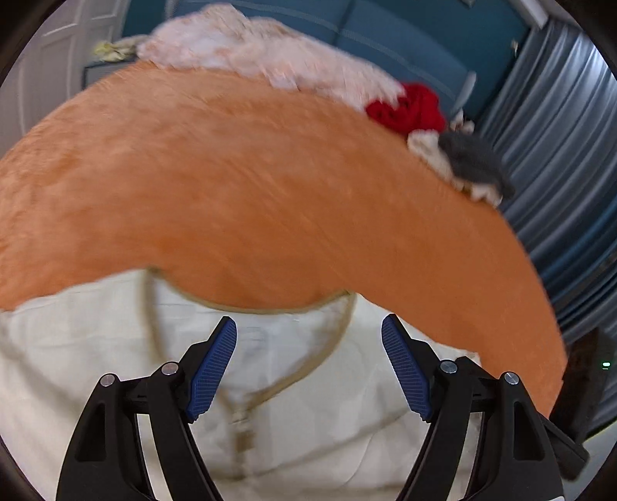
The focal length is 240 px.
The segment joining the tan-trimmed neckline near [268, 311] and the cream white shirt near [292, 408] has a length of 0.080m.
The spot at [177, 179] lies at roughly 0.247m from the camera.
The spot at [232, 397] lies at a distance from the orange bedspread near [247, 185] of about 0.241m.
Seen from the camera, of the cream white shirt near [292, 408] and the tan-trimmed neckline near [268, 311] the further one is the tan-trimmed neckline.
The orange bedspread near [247, 185] lies at roughly 0.285m from the camera.
Looking through the camera, the spot at [432, 353] is about 0.080m away.
